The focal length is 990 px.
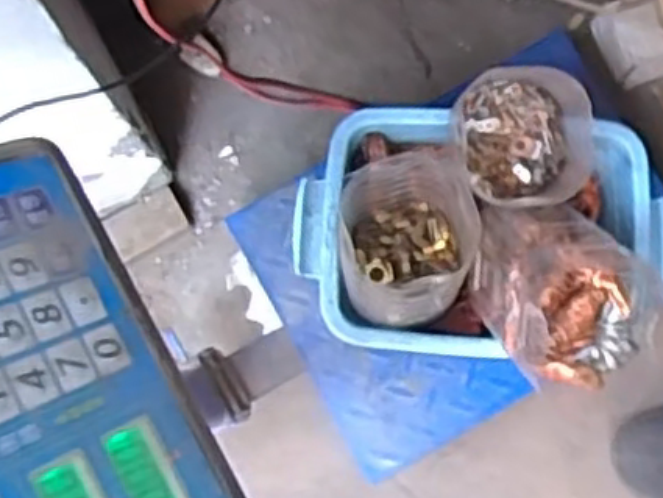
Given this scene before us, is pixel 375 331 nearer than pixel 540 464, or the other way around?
pixel 375 331

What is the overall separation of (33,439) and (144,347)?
0.206 ft

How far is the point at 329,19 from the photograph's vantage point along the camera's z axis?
3.448 feet

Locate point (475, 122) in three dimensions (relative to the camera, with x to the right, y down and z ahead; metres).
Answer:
(0.113, -0.099, 0.769)

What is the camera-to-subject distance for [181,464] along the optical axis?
426mm

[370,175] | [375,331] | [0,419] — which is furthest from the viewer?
[375,331]

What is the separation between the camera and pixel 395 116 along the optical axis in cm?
79.7

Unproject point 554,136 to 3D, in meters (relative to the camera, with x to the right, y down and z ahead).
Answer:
(0.176, -0.089, 0.774)

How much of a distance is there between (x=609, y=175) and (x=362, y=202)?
0.214 m

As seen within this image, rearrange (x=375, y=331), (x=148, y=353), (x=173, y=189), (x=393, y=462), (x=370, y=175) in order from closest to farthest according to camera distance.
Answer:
(x=148, y=353)
(x=370, y=175)
(x=375, y=331)
(x=393, y=462)
(x=173, y=189)

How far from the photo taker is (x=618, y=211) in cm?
82.0

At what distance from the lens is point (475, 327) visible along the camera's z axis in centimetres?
80.5

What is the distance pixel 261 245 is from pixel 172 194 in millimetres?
125

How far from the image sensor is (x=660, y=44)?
3.244ft

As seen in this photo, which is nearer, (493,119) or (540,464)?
(493,119)

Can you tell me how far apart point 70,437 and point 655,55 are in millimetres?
785

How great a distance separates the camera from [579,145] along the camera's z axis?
78.0 centimetres

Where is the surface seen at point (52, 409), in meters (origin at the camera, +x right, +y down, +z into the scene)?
(-0.109, 0.063, 0.399)

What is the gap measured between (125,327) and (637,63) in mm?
734

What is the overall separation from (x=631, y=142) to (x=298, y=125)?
0.367 m

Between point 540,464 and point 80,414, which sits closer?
point 80,414

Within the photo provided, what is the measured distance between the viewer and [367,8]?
1.053m

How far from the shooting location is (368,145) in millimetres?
829
